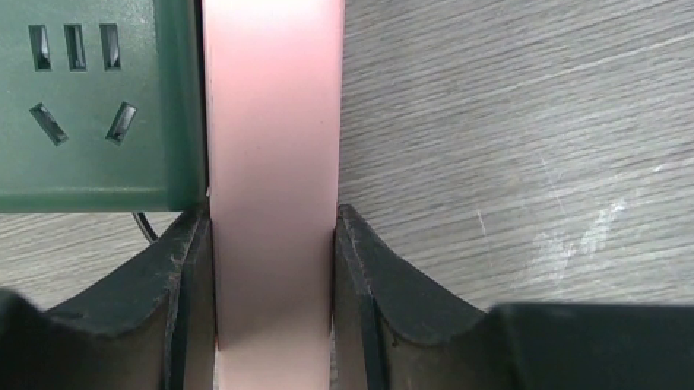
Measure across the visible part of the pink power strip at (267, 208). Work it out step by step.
True size ≈ 2.7 cm
Opposite edges: (211, 208), (336, 208)
Size in pixels = 336 - 211 = 125 px
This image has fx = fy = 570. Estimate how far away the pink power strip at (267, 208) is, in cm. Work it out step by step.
Depth = focal length × true size / size in pixels = 570 × 2.7 / 125 = 12.3 cm
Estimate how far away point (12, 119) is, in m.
0.103
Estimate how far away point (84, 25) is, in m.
0.098
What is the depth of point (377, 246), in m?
0.111
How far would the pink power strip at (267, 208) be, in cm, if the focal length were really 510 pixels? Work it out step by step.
Depth = focal length × true size / size in pixels = 510 × 2.7 / 125 = 11.0 cm
